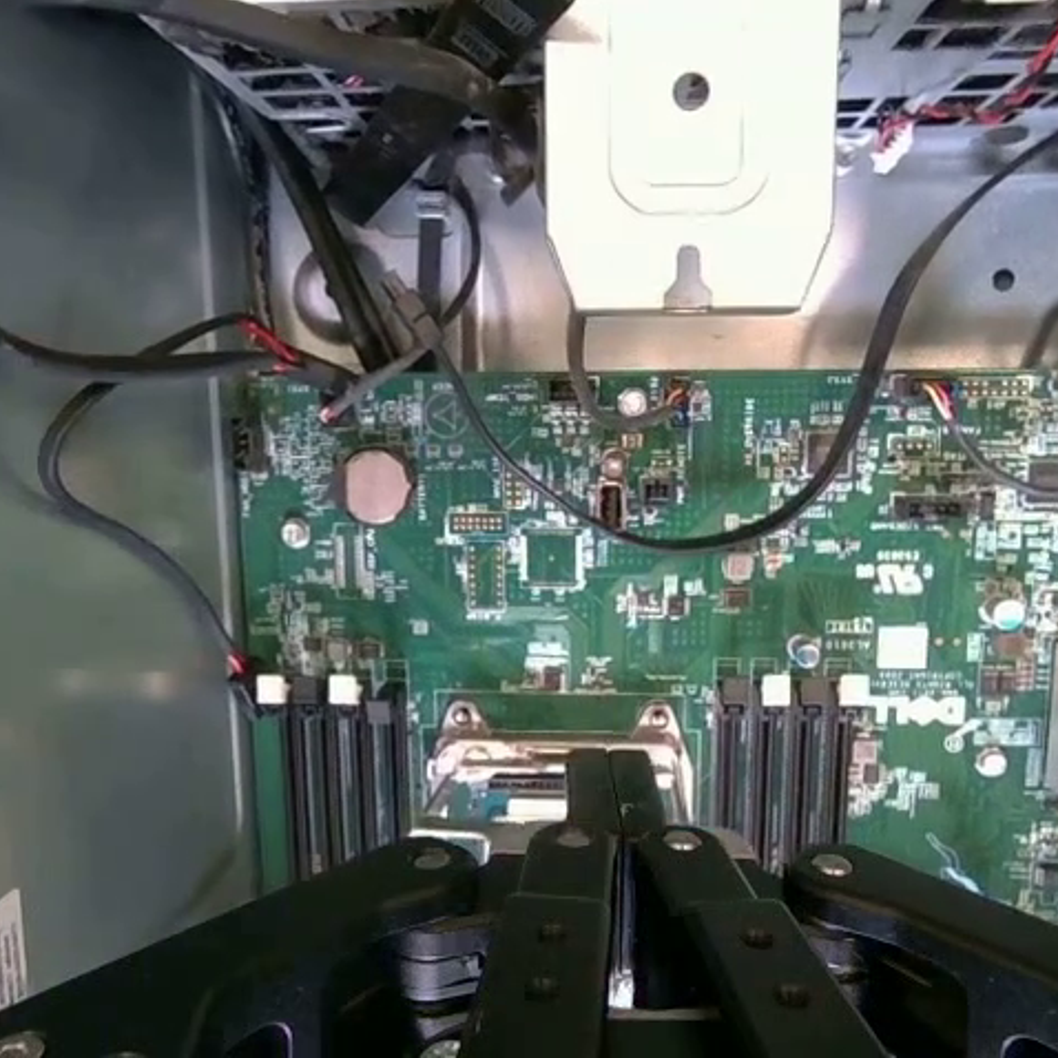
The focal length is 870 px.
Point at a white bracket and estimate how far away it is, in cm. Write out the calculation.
Position in the image: (689, 153)
Edge pixels: (545, 154), (833, 154)
Size in the image = 833 - 545 = 288 px
Physical size: about 4.9 cm
Depth = focal length * physical size / size in the image = 870 * 4.9 / 288 = 14.8 cm
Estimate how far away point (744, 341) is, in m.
0.245
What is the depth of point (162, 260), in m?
0.211
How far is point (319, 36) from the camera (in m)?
0.140
